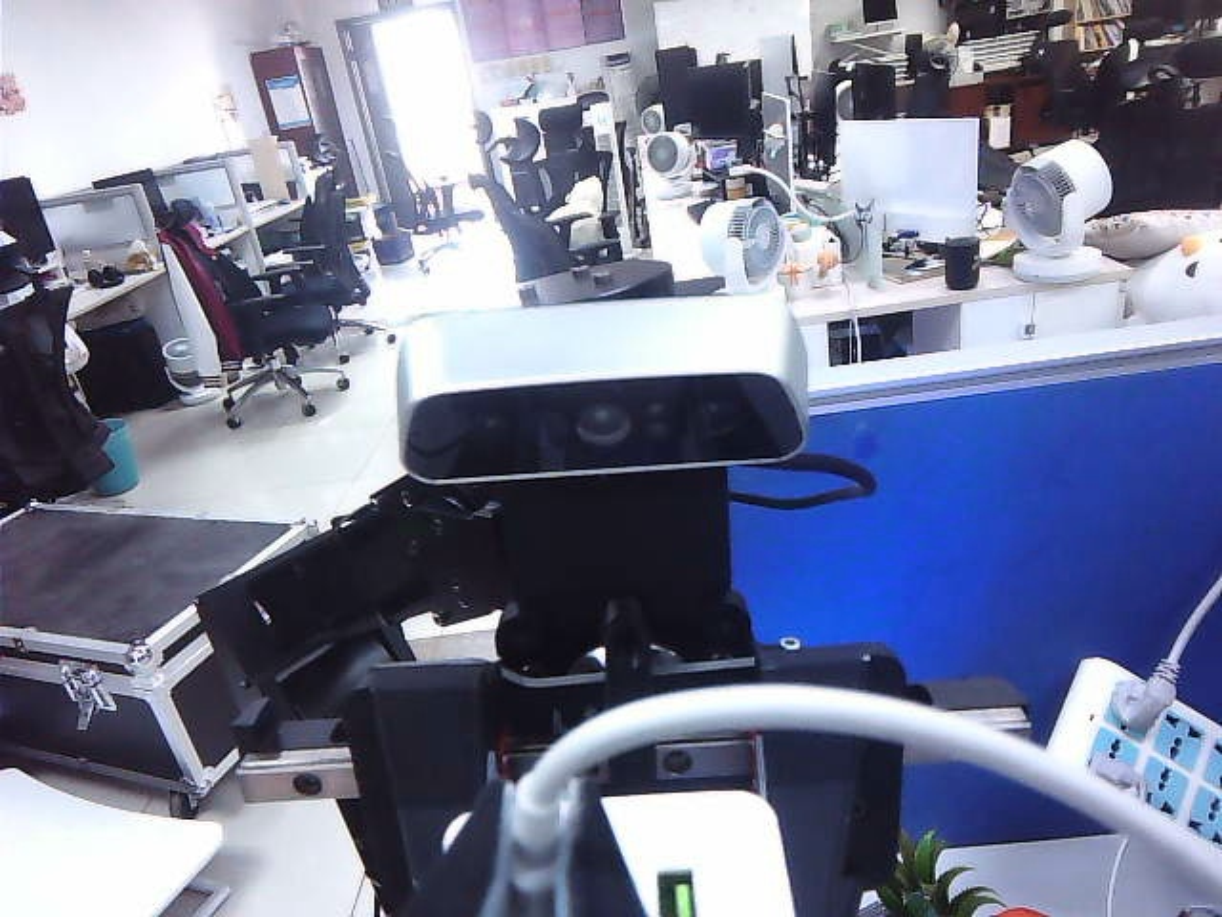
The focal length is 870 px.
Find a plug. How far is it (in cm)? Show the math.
Position in the image: (1138, 702)
Edge pixels: (1118, 715), (1174, 687)
Apparent size = √((1174 − 1118)² + (715 − 687)²) = 63 px
Physical size ≈ 4.5 cm
Depth = focal length × physical size / apparent size = 870 × 4.5 / 63 = 62.1 cm
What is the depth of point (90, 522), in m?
2.299
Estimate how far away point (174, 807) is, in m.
1.823
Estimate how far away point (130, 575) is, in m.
1.987
